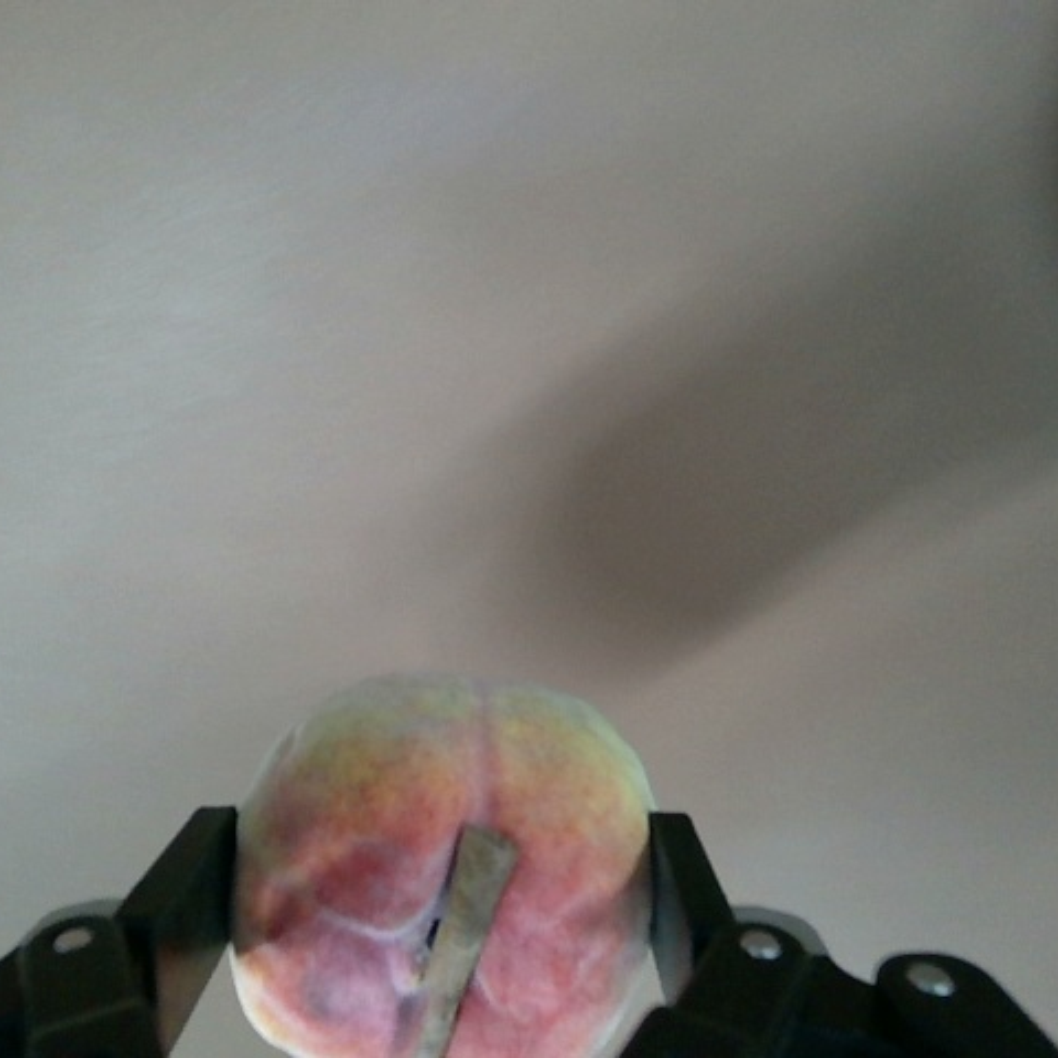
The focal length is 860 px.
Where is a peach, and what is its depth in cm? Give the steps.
Location: (360, 803)
Opposite edges: (239, 867), (646, 867)
Size in the image = 646 - 239 = 407 px
Real size: about 6.6 cm
Distance from the camera = focal length * real size / size in the image = 860 * 6.6 / 407 = 13.9 cm
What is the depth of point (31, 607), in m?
0.28
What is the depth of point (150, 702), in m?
0.29
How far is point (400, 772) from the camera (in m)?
0.13
